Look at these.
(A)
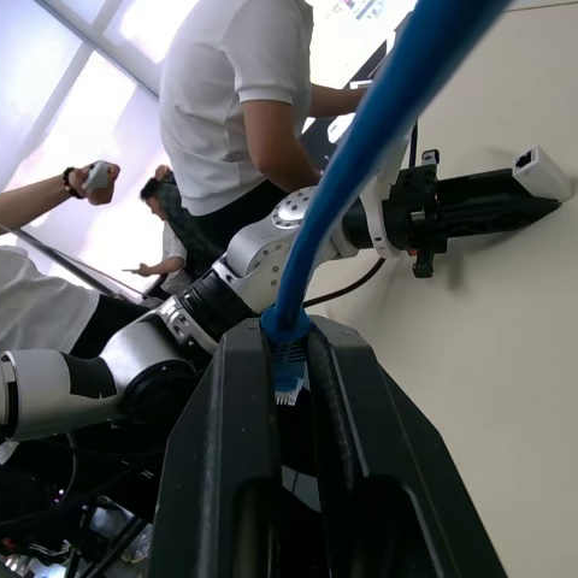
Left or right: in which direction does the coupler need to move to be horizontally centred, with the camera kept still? left
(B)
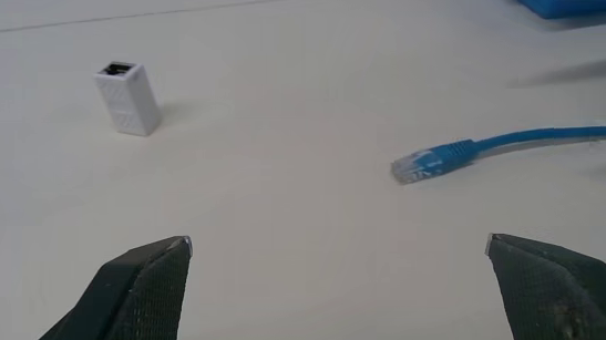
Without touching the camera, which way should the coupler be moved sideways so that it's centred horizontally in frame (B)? right
